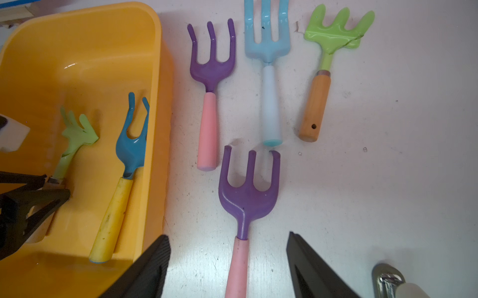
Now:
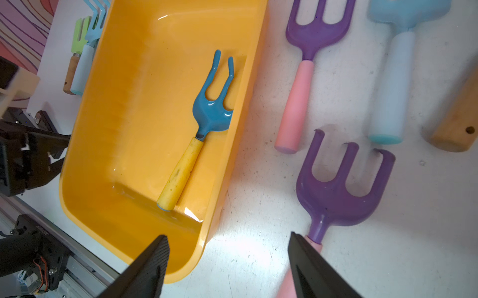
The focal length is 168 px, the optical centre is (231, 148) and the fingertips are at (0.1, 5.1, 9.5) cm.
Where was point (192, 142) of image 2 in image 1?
[119, 183]
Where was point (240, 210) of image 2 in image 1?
[180, 234]
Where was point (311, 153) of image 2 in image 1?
[224, 166]
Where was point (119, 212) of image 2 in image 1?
[46, 285]
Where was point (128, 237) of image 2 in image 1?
out of view
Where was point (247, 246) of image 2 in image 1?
[193, 266]
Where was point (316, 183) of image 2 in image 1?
[233, 189]
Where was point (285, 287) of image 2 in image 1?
[228, 290]
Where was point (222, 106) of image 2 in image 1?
[145, 142]
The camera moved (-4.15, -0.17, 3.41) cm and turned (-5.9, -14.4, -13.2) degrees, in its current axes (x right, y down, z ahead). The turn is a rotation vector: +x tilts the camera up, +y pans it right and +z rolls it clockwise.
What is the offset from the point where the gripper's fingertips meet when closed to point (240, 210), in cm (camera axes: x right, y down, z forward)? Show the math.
In image 1: (180, 234)
Lens distortion: small
Without the rotation = (180, 234) rotated by (5.9, 14.4, 13.2) degrees = (210, 202)
Shift in x = 210 - 240 = -30 px
Pixels from centre = 210 - 231 = -21 px
Depth = (focal length * move right - pixels from centre * move ahead) / shift = (168 * (-4.15) - (-21) * 3.41) / (-30) = (-697.2 - (-71.61)) / (-30) = -625.59 / (-30) = 20.9 cm
Right of the camera: about 1.0 cm
Down from the camera: about 7.2 cm
From the fingertips = (right, down, depth) - fingertips = (1.0, 7.2, 20.9) - (0.1, 5.1, 9.5) = (0.9, 2.1, 11.4) cm
If I closed now, would that point be between the fingertips? no
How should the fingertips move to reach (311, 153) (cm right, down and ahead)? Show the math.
In image 1: (224, 166)
Lens distortion: small
Without the rotation = (224, 166) rotated by (5.9, 14.4, 13.2) degrees = (264, 152)
Shift in x = 264 - 311 = -47 px
Pixels from centre = 264 - 231 = 33 px
Depth = (focal length * move right - pixels from centre * move ahead) / shift = (168 * (-4.15) - 33 * 3.41) / (-47) = (-697.2 - 112.53) / (-47) = -809.73 / (-47) = 17.2 cm
Right of the camera = (x - centre x) * depth / focal length = (311 - 231) * 17.2 / 168 = 8.2 cm
Down from the camera = (y - centre y) * depth / focal length = (153 - 148) * 17.2 / 168 = 0.5 cm
From the fingertips = (right, down, depth) - fingertips = (8.2, 0.5, 17.2) - (0.1, 5.1, 9.5) = (8.1, -4.6, 7.7) cm
If I closed now, would that point be between the fingertips? no
